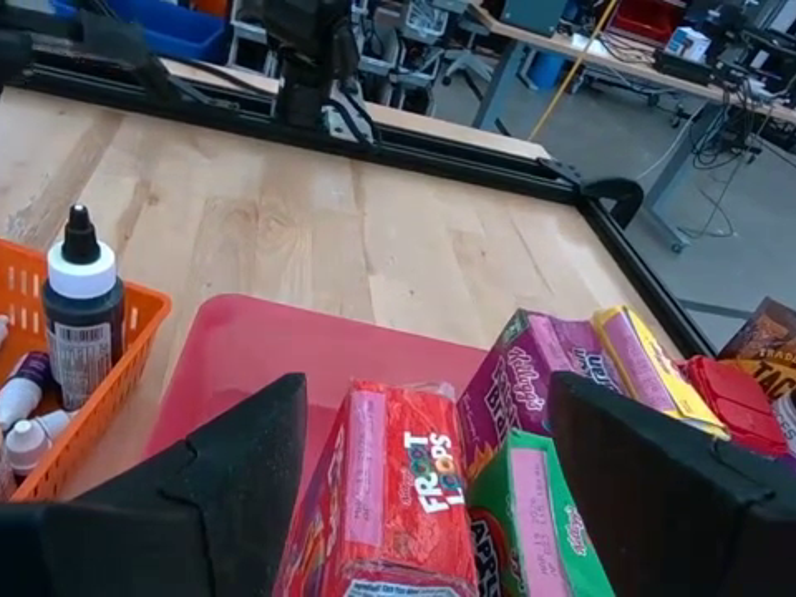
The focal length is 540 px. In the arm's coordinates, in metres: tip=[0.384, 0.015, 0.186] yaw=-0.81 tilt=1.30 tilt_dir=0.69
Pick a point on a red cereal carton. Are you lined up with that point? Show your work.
Red cereal carton: pixel (380, 536)
Where the gripper would land, going straight down: (352, 557)
Offset right in the picture: about 0.008 m
Offset up in the picture: about 0.007 m
Picture right, in the arm's axes = (cos(yaw), sin(yaw)) = (cos(-0.81), sin(-0.81)) = (0.689, -0.724)
Picture up, in the arm's axes = (-sin(yaw), cos(yaw)) = (0.724, 0.689)
Move = offset right * picture right + offset up * picture up = 0.008 * (0.689, -0.724) + 0.007 * (0.724, 0.689) = (0.011, -0.001) m
Target = tip + move = (0.384, 0.015) + (0.011, -0.001) = (0.395, 0.014) m
Distance to move = sqrt(0.011^2 + (-0.001)^2) = 0.011 m
Lined up (within 0.02 m)? 0.011 < 0.02, so yes
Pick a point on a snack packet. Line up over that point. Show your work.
Snack packet: pixel (534, 553)
Where the gripper would land, going straight down: (352, 557)
Offset right in the picture: about 0.059 m
Offset up in the picture: about 0.010 m
Picture right, in the arm's axes = (cos(yaw), sin(yaw)) = (cos(-0.81), sin(-0.81)) = (0.689, -0.724)
Picture up, in the arm's axes = (-sin(yaw), cos(yaw)) = (0.724, 0.689)
Move = offset right * picture right + offset up * picture up = 0.059 * (0.689, -0.724) + 0.010 * (0.724, 0.689) = (0.048, -0.036) m
Target = tip + move = (0.384, 0.015) + (0.048, -0.036) = (0.432, -0.021) m
Distance to move = sqrt(0.048^2 + (-0.036)^2) = 0.060 m
Already lined up (within 0.02 m)? 0.060 >= 0.02, so no
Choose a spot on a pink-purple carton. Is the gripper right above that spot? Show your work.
Pink-purple carton: pixel (546, 345)
Where the gripper would land, going straight down: (352, 557)
Offset right in the picture: about 0.084 m
Offset up in the picture: about 0.106 m
Picture right, in the arm's axes = (cos(yaw), sin(yaw)) = (cos(-0.81), sin(-0.81)) = (0.689, -0.724)
Picture up, in the arm's axes = (-sin(yaw), cos(yaw)) = (0.724, 0.689)
Move = offset right * picture right + offset up * picture up = 0.084 * (0.689, -0.724) + 0.106 * (0.724, 0.689) = (0.135, 0.012) m
Target = tip + move = (0.384, 0.015) + (0.135, 0.012) = (0.519, 0.027) m
Distance to move = sqrt(0.135^2 + 0.012^2) = 0.136 m
Lined up (within 0.02 m)? 0.136 >= 0.02, so no
